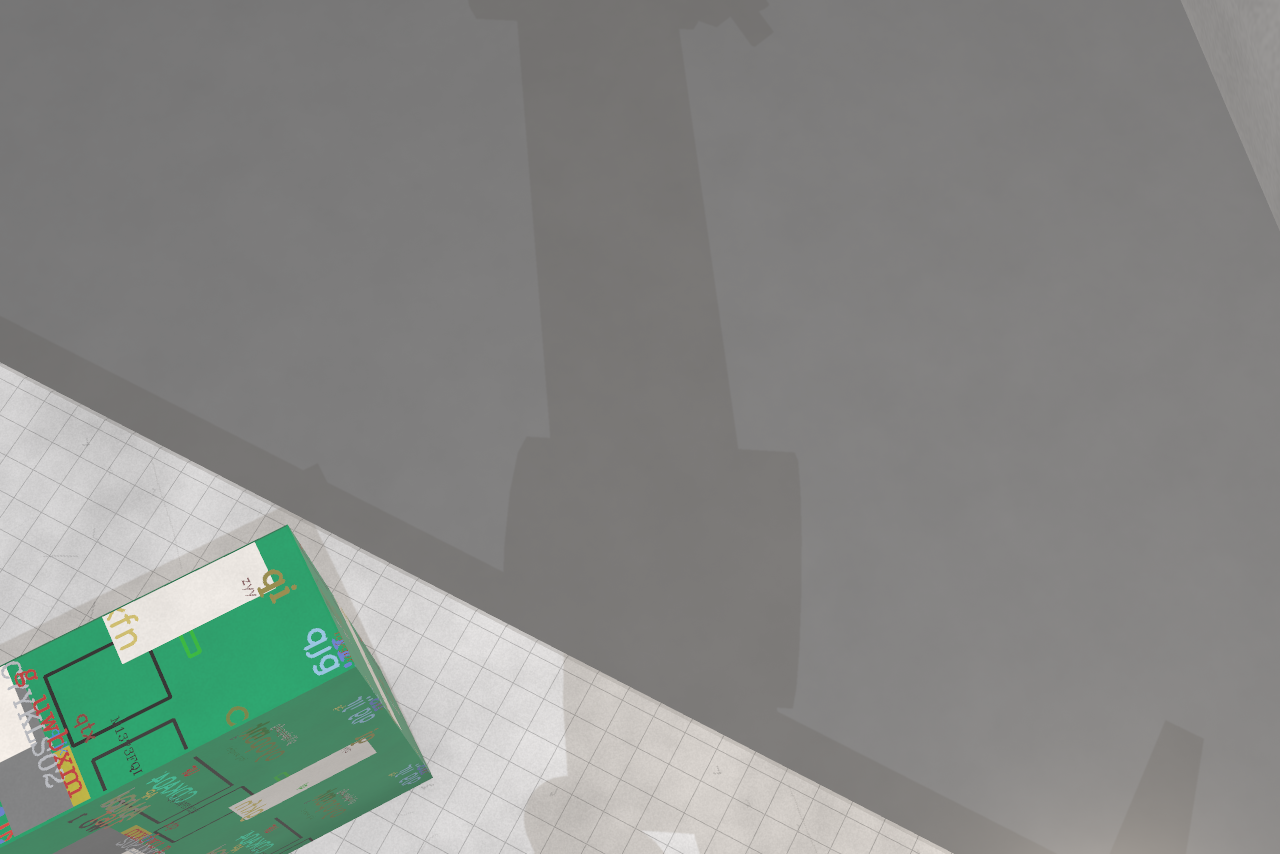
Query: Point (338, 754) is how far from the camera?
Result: I'd estimate 61 cm.
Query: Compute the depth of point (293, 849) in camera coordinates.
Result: 70 cm from the camera.
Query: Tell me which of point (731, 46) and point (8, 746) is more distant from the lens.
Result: It would be point (731, 46).
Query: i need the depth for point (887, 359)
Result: About 147 cm from the camera.
